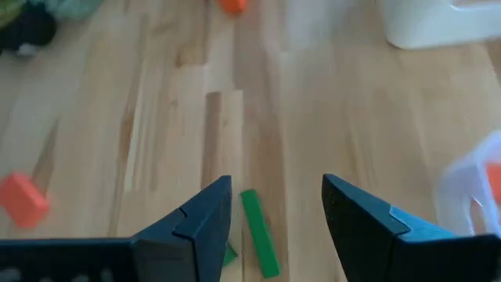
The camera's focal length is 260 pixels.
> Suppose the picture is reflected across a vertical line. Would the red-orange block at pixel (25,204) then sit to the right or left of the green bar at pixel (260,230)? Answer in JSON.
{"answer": "right"}
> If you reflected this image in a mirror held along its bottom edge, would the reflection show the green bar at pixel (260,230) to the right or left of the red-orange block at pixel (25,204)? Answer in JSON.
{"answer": "right"}
